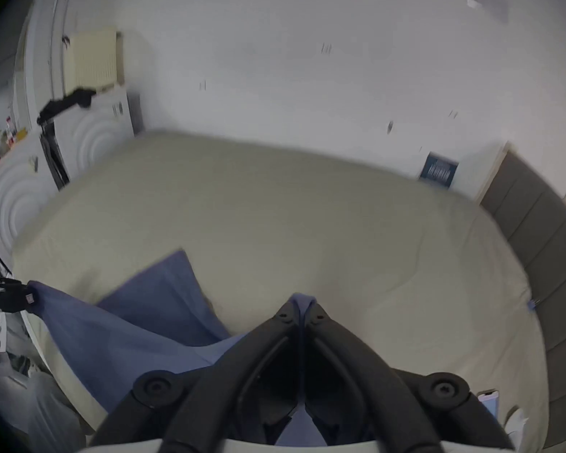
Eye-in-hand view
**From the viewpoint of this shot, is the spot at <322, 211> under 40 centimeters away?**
nope

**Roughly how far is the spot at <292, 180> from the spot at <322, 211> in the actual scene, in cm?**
19.7 centimeters

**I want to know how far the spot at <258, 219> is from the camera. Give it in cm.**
57.5 centimeters

